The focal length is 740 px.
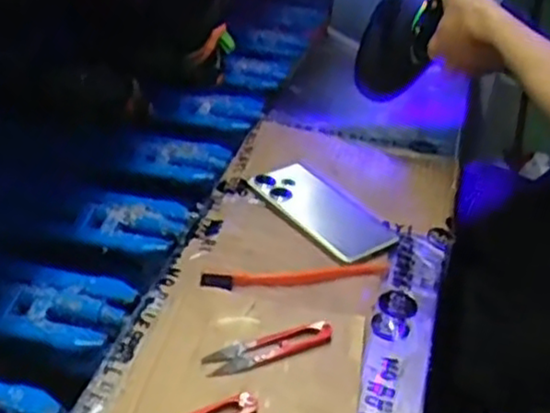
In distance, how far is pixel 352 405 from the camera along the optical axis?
52.6 centimetres

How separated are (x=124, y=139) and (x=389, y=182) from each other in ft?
1.02

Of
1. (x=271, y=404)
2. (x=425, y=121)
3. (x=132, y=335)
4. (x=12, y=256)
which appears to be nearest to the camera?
(x=271, y=404)

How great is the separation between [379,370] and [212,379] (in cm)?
13.1

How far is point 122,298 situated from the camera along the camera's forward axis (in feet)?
2.19

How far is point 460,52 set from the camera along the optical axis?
71.5 cm

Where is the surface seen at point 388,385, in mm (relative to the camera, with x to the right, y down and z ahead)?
(86, 136, 557)

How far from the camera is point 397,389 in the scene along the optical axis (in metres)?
0.56

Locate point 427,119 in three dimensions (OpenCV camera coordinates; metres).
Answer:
(0.206, -0.118, 0.996)

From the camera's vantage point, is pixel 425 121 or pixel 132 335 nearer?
pixel 132 335

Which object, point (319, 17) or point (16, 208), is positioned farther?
point (319, 17)

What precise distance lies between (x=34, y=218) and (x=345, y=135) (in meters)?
0.36

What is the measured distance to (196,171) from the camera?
86.0 cm

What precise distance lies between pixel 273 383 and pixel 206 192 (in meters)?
0.36

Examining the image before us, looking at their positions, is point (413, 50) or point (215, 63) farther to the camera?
point (215, 63)

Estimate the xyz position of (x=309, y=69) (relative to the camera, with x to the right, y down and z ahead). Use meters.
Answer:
(0.053, -0.212, 1.140)

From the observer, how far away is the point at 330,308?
60.0 centimetres

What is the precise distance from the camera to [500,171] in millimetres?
1059

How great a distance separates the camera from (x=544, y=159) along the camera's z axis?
1655mm

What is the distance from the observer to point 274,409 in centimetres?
51.1

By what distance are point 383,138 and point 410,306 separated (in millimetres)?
294

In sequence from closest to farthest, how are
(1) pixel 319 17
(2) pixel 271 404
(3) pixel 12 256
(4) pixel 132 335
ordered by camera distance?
(2) pixel 271 404 < (4) pixel 132 335 < (3) pixel 12 256 < (1) pixel 319 17

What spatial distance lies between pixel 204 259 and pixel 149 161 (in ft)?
0.80
